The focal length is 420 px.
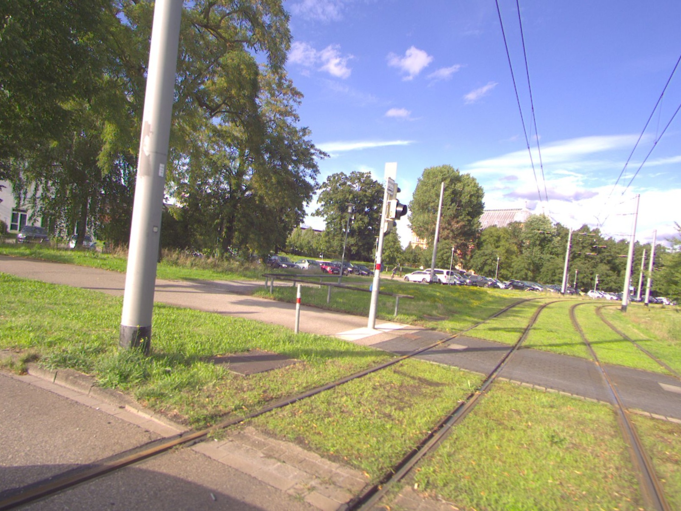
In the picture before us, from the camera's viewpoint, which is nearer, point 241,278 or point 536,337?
point 536,337

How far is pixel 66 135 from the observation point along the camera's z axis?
30.1ft

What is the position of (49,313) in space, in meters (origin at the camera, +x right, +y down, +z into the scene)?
(-4.69, 0.90, 6.54)

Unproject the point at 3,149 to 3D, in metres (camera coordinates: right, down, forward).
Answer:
(-15.24, -4.61, 18.43)

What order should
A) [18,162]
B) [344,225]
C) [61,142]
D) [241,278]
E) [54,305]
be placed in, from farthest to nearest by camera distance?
[344,225] → [18,162] → [241,278] → [61,142] → [54,305]

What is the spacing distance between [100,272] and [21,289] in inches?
214

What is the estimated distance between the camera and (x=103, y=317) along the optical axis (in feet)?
22.0

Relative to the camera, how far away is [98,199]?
892 inches

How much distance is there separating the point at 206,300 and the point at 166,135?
22.9 ft

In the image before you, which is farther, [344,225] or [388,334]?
[344,225]

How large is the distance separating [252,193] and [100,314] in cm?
1762

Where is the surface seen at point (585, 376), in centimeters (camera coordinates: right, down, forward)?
(444, 211, 779)

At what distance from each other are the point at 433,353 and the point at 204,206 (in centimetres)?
1904

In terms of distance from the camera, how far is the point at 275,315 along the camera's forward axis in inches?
396

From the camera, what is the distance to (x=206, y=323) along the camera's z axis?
7.34 metres

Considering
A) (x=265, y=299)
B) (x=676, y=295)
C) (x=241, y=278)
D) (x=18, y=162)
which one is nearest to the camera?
(x=265, y=299)

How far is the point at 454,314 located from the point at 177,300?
9891mm

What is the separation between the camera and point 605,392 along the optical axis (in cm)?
683

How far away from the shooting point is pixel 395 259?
66.0 m

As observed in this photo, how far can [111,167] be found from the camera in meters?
21.6

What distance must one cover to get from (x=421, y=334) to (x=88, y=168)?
71.3ft

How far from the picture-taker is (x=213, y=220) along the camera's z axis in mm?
25519

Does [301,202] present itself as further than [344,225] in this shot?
No
